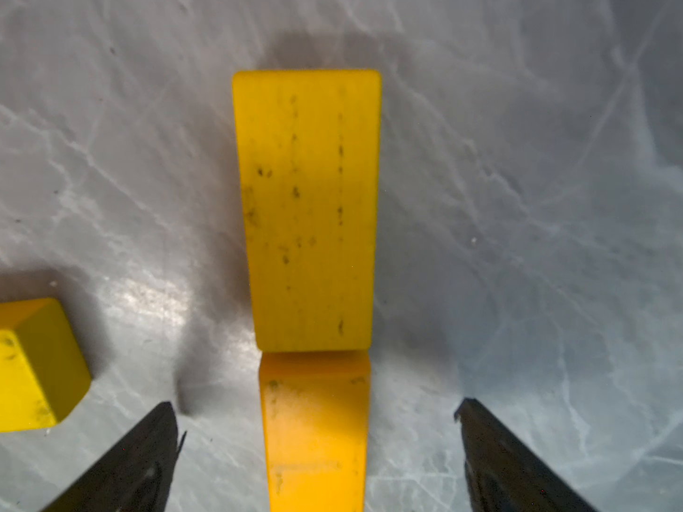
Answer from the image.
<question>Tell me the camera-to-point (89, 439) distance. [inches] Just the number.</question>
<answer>4.0</answer>
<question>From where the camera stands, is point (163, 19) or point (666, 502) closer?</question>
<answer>point (163, 19)</answer>
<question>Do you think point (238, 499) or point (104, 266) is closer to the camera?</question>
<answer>point (104, 266)</answer>
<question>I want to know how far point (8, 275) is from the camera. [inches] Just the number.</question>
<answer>3.1</answer>
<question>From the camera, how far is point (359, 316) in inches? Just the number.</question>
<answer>3.1</answer>
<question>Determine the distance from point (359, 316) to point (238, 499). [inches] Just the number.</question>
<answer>3.5</answer>
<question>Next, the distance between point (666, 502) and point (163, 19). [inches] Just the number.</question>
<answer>8.8</answer>
